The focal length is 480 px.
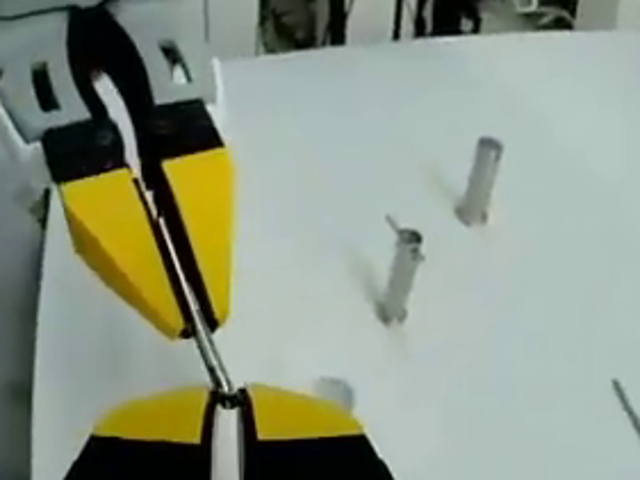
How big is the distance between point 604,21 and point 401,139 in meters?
3.074

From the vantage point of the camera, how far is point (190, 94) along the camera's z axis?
14.3 centimetres

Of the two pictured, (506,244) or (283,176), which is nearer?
(506,244)

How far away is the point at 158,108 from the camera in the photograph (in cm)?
13.7

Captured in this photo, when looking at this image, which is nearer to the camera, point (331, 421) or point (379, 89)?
point (331, 421)

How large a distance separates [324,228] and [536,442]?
0.205 m

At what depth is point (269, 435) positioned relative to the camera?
94mm

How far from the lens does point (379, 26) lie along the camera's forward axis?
6.699ft

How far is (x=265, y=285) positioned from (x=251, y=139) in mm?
181

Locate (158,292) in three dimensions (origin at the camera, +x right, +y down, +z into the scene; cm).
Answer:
(-3.8, 1.3, 11.1)

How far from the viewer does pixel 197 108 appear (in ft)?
0.465

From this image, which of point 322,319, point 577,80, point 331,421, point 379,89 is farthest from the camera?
point 577,80

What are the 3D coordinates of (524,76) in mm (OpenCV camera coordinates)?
(285, -203, 585)

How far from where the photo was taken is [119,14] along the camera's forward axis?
151 millimetres

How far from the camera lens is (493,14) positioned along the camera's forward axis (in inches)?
85.91

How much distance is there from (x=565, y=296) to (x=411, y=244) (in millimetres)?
143

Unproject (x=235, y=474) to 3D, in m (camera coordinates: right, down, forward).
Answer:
(-0.033, 0.112, 0.209)

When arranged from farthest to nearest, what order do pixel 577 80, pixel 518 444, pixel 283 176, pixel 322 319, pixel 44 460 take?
pixel 577 80, pixel 283 176, pixel 322 319, pixel 518 444, pixel 44 460

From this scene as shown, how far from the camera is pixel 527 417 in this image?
236 millimetres

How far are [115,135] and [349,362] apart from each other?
0.184 m

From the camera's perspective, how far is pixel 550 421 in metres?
0.233

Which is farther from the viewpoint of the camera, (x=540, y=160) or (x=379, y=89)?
(x=379, y=89)

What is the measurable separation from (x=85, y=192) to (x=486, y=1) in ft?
8.190
